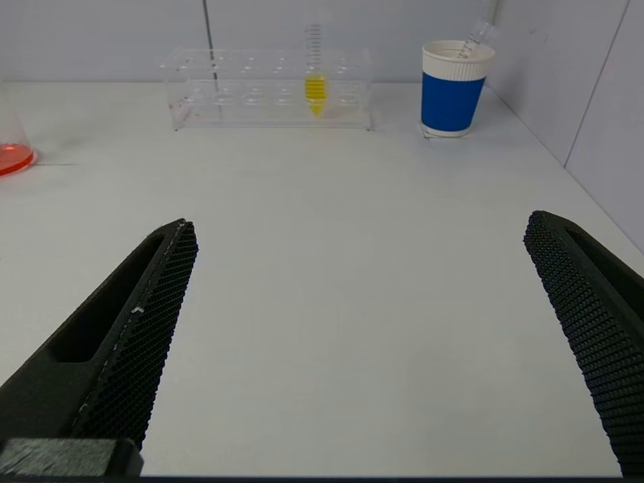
How far from the camera would you say the spot at 226,373 is? A rough figure will do. Spell it out. twenty-five centimetres
Check whether the distance from the camera to the spot at 198,86 exceeds 110 centimetres. True or false? false
Judging from the image, how far is the spot at 247,402 from the spot at 266,404? A rough figure will do. Spell it out. one centimetre
Say the depth of the spot at 585,307. A rough figure will do. Spell it out. nine centimetres
How far is the spot at 269,364 from me, looking through this camera? A rough figure will do. Spell it out. twenty-six centimetres
